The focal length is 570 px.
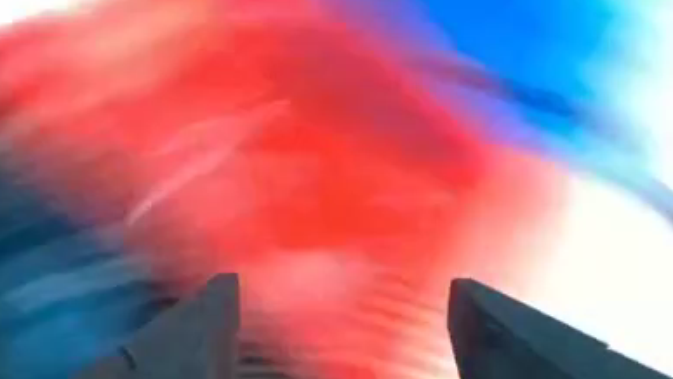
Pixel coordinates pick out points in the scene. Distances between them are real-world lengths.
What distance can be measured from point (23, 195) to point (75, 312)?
0.143 feet

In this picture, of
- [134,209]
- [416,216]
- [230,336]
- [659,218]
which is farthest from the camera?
[659,218]

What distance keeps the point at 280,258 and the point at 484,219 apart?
4.15 inches

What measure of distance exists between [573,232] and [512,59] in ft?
0.319

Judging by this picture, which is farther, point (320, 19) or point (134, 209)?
point (320, 19)

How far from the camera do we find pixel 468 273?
255 mm

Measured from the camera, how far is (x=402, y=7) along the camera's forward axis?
11.40 inches

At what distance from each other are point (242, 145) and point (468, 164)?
0.113 m

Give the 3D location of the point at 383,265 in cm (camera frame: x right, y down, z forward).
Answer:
(1.9, 3.2, 23.6)

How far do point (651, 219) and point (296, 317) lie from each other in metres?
0.222

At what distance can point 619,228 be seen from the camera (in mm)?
310

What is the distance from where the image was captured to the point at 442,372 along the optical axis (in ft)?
0.762

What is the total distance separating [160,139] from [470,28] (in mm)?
180

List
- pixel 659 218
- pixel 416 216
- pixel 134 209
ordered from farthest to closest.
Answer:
pixel 659 218, pixel 416 216, pixel 134 209

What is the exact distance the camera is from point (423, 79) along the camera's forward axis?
0.279m

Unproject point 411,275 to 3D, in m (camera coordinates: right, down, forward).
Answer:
(0.031, 0.037, 0.241)

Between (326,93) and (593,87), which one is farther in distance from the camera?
(593,87)

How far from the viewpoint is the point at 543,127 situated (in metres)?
0.309

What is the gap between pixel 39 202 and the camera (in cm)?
18.4

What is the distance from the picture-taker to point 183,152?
8.43 inches

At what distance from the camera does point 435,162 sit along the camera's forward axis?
10.51 inches

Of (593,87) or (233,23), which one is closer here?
(233,23)

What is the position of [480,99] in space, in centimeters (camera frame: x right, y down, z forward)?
(7.3, -4.5, 29.4)
